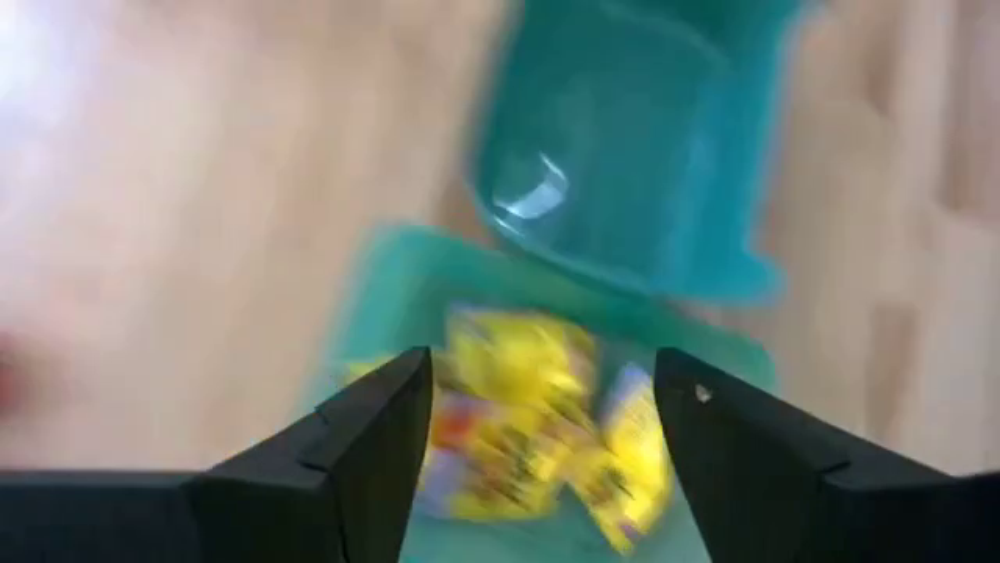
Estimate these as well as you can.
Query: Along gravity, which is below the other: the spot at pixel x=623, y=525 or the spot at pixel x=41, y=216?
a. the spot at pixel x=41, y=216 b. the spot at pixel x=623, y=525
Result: a
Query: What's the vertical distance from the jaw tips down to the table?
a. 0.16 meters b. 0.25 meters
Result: a
